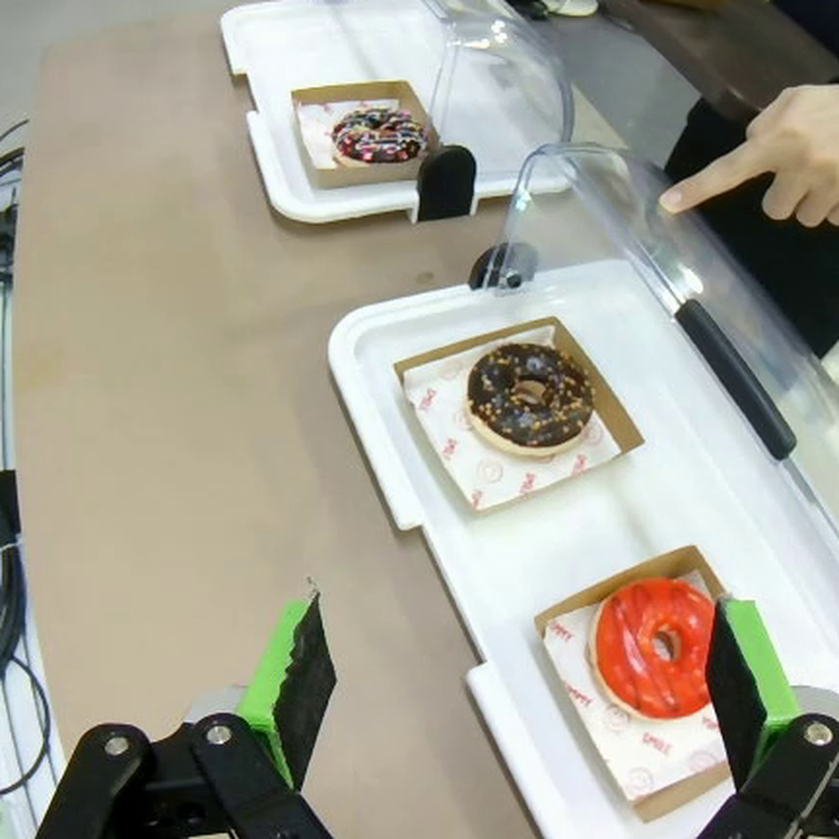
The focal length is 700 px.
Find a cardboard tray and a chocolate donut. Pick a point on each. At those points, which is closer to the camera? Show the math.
Cardboard tray: pixel (397, 90), depth: about 68.9 cm
Chocolate donut: pixel (531, 397), depth: about 50.6 cm
Depths: 50.6 < 68.9
Closer: chocolate donut
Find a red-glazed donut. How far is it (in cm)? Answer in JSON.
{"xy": [651, 628], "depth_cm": 41.8}
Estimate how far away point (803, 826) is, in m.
0.072
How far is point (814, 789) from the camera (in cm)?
7.7
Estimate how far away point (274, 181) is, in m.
0.585
